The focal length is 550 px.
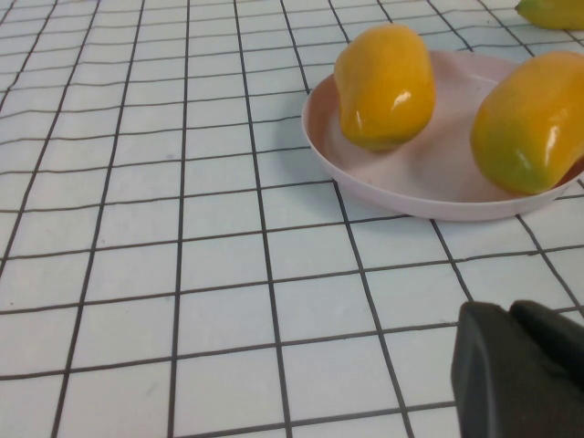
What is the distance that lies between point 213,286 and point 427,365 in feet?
0.374

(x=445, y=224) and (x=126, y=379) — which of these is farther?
(x=445, y=224)

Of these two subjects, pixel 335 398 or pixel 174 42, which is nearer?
pixel 335 398

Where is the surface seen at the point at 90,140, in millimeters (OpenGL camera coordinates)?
(-143, 63, -402)

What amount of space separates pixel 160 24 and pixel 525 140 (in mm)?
400

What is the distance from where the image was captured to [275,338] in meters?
0.263

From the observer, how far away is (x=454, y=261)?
29.3 centimetres

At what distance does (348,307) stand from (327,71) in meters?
0.251

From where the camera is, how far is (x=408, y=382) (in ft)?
0.793

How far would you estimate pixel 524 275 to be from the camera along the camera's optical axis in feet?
0.931

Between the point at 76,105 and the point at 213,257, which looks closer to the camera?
the point at 213,257

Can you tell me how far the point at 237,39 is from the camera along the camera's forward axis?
0.516 m

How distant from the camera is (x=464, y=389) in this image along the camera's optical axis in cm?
10.6

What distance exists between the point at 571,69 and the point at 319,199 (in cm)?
15.6

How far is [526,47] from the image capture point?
0.470m

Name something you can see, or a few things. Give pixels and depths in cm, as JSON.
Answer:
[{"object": "pink plate", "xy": [411, 187], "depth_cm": 34.0}]

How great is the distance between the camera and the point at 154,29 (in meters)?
0.544

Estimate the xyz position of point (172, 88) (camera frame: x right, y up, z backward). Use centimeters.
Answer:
(-9.5, 11.3, -45.3)
